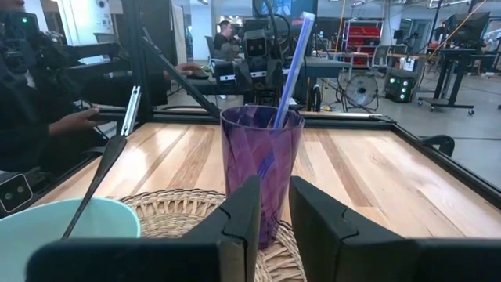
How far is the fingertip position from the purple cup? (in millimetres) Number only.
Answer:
132
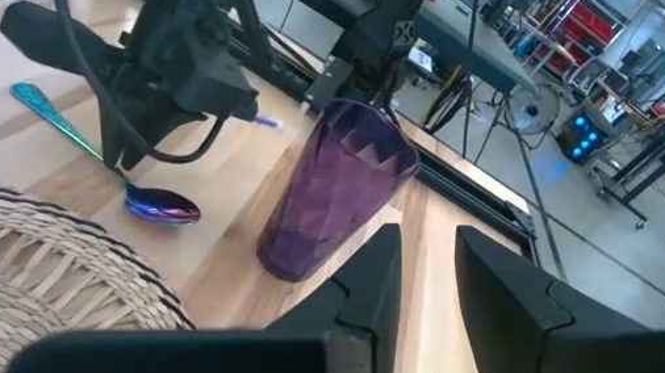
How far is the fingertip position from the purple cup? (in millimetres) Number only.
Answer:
210
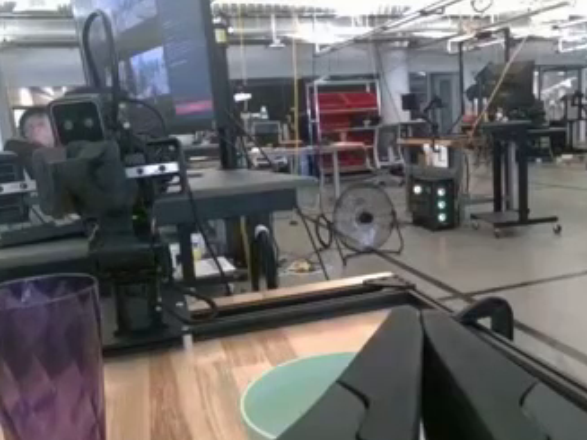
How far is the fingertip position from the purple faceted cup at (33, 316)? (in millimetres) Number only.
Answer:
372
